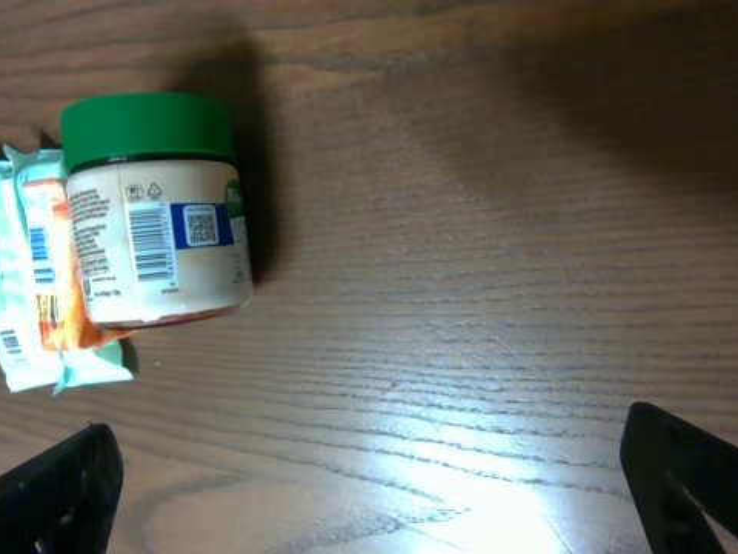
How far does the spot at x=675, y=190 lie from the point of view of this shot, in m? 0.172 meters.
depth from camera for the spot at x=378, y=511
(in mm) 225 millimeters.
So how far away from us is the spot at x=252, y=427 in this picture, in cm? 24.5 centimeters.
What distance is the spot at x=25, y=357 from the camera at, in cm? 26.1 centimeters.
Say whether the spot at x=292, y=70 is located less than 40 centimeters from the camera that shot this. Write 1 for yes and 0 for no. 1
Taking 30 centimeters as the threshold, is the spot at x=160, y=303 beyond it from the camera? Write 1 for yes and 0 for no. 0
